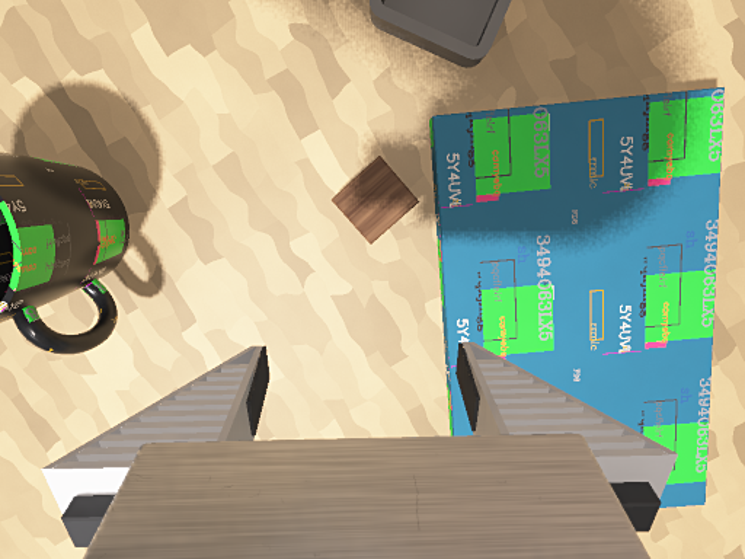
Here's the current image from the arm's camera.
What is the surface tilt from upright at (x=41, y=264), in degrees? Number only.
1

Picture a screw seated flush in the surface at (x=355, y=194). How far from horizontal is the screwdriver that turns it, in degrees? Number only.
90

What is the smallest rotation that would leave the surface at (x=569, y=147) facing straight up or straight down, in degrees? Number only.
0

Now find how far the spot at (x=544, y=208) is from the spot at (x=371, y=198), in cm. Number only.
9.9

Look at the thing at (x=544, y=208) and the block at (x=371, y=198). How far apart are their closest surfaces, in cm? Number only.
1.1

